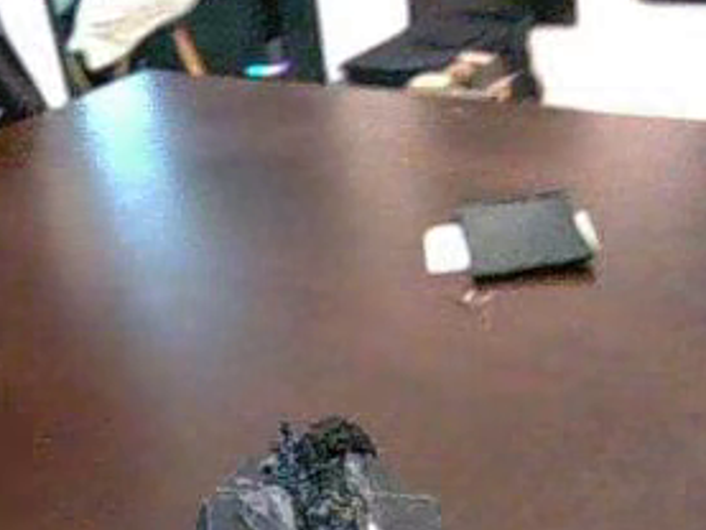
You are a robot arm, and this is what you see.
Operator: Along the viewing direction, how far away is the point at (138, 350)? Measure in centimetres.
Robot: 49.5
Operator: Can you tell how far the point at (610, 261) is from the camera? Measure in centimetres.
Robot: 51.5
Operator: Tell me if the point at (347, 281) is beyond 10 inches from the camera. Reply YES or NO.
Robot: YES
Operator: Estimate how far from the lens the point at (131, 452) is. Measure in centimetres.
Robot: 41.3
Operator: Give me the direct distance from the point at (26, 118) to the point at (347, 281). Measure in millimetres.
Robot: 543
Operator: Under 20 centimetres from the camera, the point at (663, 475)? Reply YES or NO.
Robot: NO
